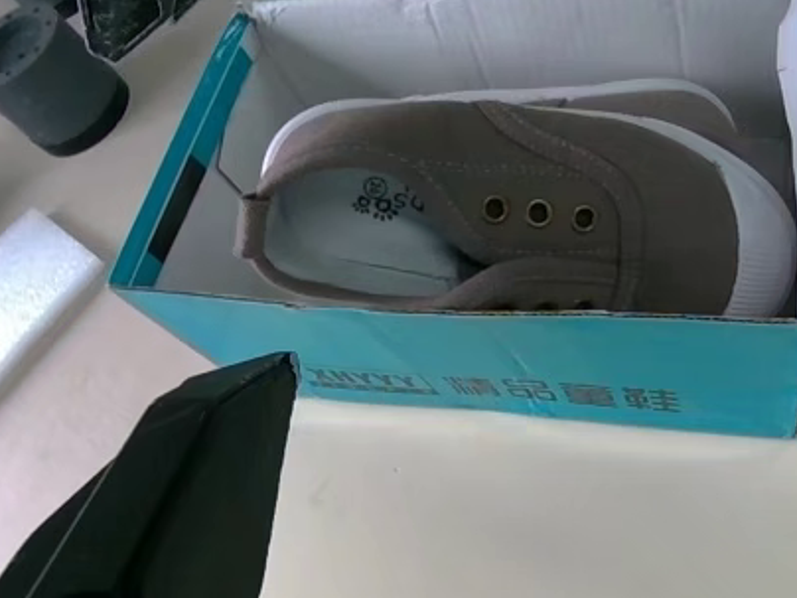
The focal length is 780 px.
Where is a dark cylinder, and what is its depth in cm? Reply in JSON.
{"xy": [32, 66], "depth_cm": 40.5}
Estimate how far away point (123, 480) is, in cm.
6.8
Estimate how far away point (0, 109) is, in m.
0.427
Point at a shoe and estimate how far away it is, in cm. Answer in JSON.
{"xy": [610, 198], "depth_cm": 22.6}
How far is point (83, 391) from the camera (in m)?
0.366
